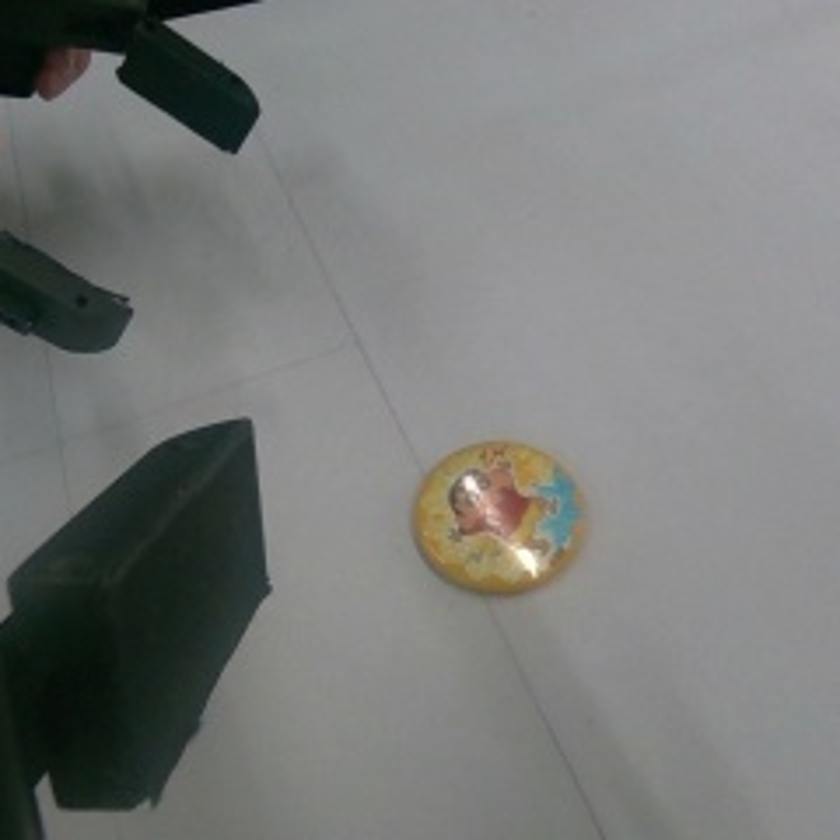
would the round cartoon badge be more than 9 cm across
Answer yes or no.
no
